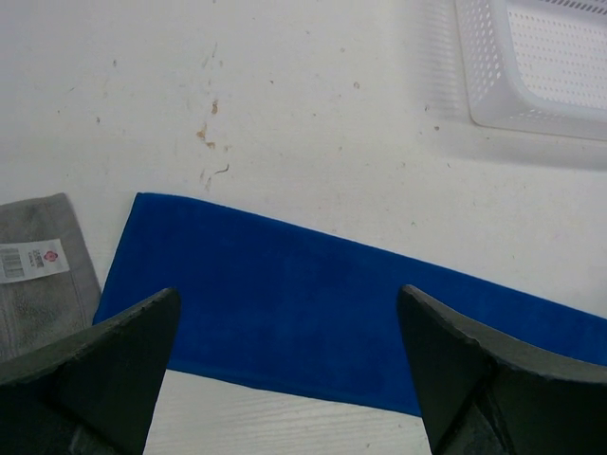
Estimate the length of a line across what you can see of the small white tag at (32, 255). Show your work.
Real span: about 2.9 cm
Edges: (31, 242), (34, 278)
Span in pixels = sqrt((34 - 31)^2 + (278 - 242)^2) = 36 px
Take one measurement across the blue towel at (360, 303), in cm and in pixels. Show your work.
Real span: about 14.9 cm
Edges: (336, 400), (374, 248)
Span in pixels = sqrt((374 - 336)^2 + (400 - 248)^2) = 157 px
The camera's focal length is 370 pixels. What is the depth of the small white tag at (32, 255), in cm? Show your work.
Depth = focal length * real span / span in pixels = 370 * 2.9 / 36 = 29.8 cm
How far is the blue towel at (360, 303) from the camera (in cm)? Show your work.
Depth = focal length * real span / span in pixels = 370 * 14.9 / 157 = 35.1 cm
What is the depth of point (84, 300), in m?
0.299
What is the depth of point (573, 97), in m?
0.503
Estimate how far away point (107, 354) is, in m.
0.092
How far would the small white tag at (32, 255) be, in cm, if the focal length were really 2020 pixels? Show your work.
Depth = focal length * real span / span in pixels = 2020 * 2.9 / 36 = 162.7 cm
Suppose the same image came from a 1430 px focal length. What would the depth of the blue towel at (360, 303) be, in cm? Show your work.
Depth = focal length * real span / span in pixels = 1430 * 14.9 / 157 = 135.7 cm
